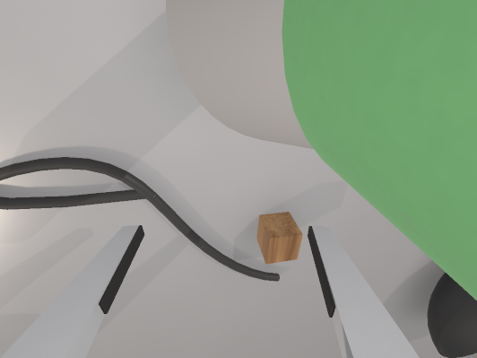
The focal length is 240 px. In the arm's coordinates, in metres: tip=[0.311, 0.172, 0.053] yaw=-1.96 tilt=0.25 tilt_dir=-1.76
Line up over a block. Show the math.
Block: pixel (278, 237)
Spot straight below the gripper: (211, 168)
Offset right in the image ≈ 0.042 m
Offset up in the image ≈ -0.050 m
Image right, in the arm's axes = (cos(yaw), sin(yaw)) = (cos(-1.96), sin(-1.96)) = (-0.379, -0.925)
Image up, in the arm's axes = (-sin(yaw), cos(yaw)) = (0.925, -0.379)
Move = offset right × image right + offset up × image up = 0.042 × (-0.379, -0.925) + (-0.050) × (0.925, -0.379) = (-0.062, -0.020) m
New position = tip + move = (0.311, 0.172) + (-0.062, -0.020) = (0.249, 0.152) m
Length of the move = √((-0.062)² + (-0.020)²) = 0.065 m
Lined up already (within 0.02 m)? 0.065 ≥ 0.02, so no
